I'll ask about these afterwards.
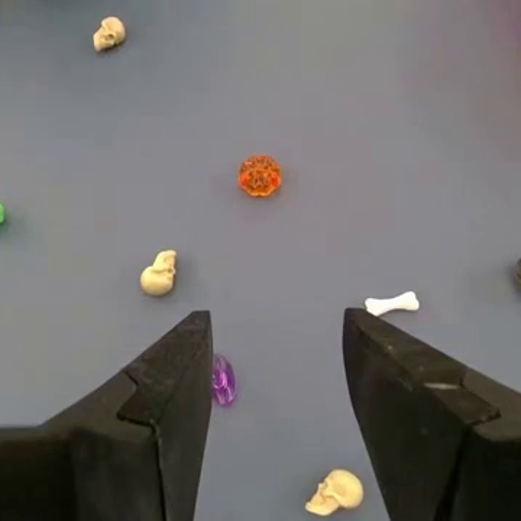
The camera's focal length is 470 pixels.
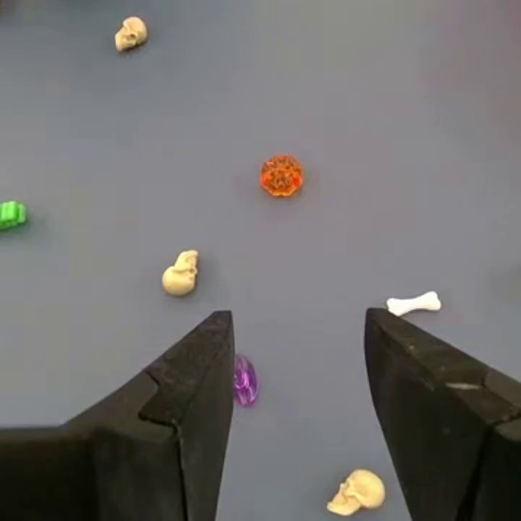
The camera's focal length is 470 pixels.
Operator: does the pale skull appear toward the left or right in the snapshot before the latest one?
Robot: Right
